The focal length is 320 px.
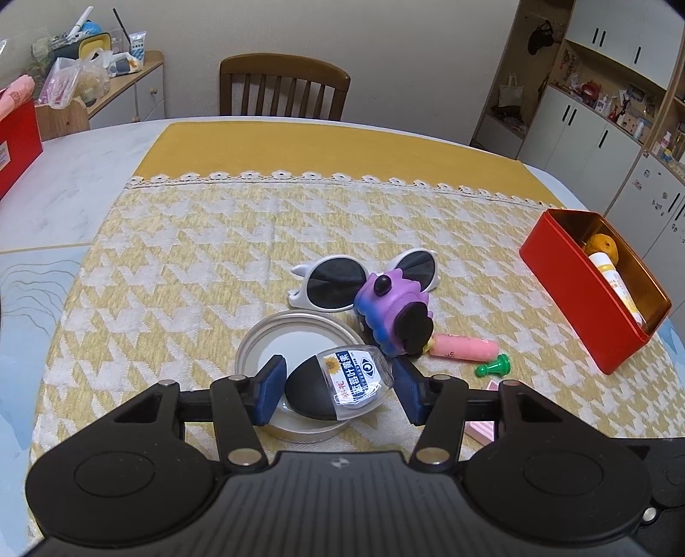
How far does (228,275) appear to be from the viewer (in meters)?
0.237

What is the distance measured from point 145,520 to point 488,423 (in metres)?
0.209

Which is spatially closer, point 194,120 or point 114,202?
point 114,202

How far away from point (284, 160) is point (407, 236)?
18.1 centimetres

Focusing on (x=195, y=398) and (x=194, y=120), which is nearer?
(x=195, y=398)

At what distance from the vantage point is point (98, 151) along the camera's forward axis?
34.3 centimetres

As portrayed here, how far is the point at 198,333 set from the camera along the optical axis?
19.9cm

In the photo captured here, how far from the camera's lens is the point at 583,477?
0.042 m

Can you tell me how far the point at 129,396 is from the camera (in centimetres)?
15.8

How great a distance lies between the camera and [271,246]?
0.267 metres

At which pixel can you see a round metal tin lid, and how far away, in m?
(274, 337), 0.185 m

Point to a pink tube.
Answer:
(463,346)

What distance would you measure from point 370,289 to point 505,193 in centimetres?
37.5

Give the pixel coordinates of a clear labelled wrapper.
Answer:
(339, 386)

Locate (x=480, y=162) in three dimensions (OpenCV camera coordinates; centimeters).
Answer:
(25.2, -22.0, 50.3)

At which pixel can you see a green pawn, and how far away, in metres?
[494, 369], 0.212 metres

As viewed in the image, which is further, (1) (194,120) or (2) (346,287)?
(1) (194,120)

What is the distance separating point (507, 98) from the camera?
2.407 metres

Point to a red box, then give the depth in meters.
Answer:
[585,295], 0.252 meters

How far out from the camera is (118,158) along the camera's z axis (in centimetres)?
33.4

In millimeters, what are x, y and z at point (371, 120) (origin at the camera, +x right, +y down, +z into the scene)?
(127, -657, 1150)

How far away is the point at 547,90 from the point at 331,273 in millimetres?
2787

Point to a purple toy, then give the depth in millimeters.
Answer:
(392, 310), 181 millimeters
